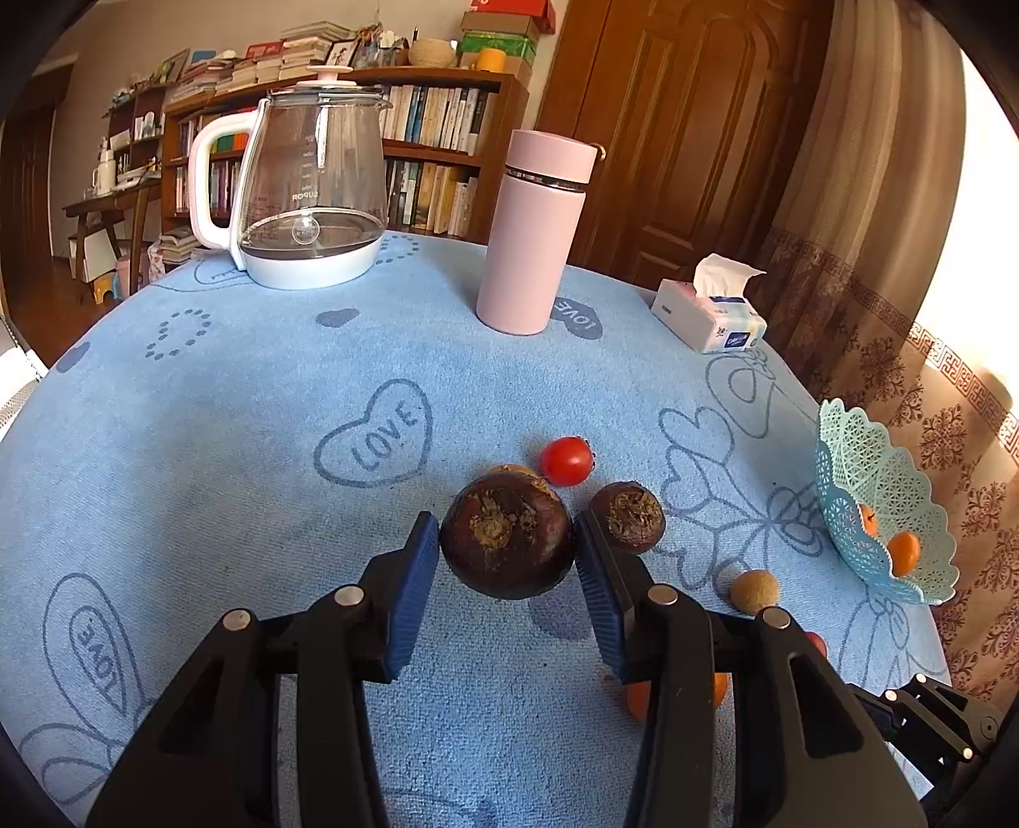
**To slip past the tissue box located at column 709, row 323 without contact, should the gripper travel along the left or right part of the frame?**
Left

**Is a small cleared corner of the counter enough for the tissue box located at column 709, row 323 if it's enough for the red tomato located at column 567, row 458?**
No

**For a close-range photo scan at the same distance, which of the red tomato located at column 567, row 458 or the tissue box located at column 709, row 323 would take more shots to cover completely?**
The tissue box

